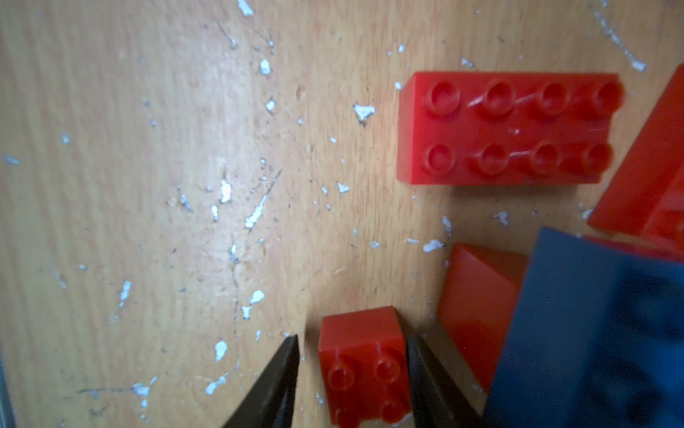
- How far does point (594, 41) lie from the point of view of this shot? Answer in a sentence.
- It's roughly 88 mm from the lens.
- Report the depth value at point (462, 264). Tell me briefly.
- Looks like 92 mm.
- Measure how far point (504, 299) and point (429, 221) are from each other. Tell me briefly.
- Looks like 36 mm.
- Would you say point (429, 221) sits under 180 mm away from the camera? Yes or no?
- Yes
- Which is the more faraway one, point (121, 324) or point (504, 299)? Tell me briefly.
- Point (121, 324), by depth.
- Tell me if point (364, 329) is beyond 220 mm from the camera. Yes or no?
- No
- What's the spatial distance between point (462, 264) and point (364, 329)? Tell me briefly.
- Close to 44 mm.
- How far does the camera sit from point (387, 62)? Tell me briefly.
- 87 mm.
